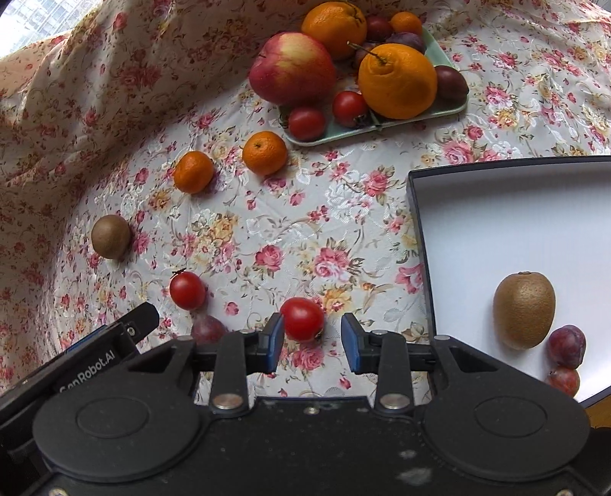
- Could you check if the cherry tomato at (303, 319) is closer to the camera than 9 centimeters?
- No.
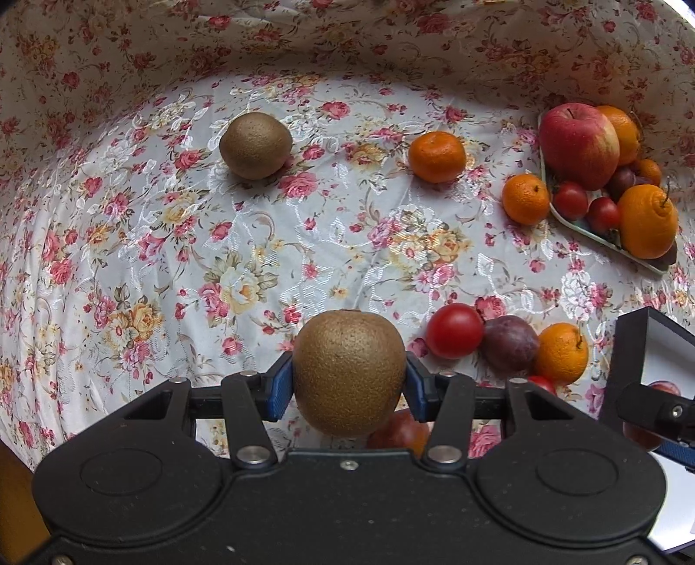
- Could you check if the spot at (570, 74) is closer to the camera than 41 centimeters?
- Yes.
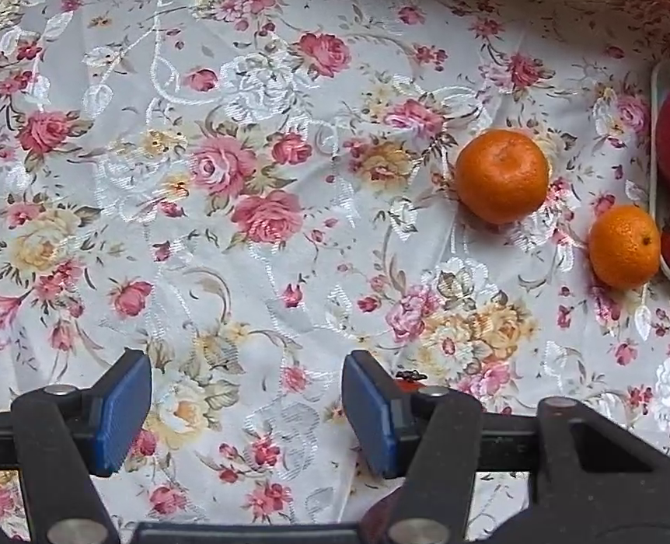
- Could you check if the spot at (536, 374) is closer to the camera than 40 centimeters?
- Yes.
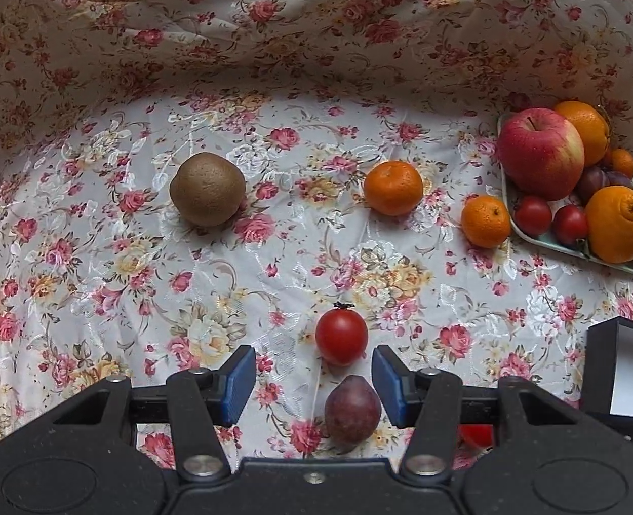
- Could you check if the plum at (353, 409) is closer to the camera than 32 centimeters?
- Yes.
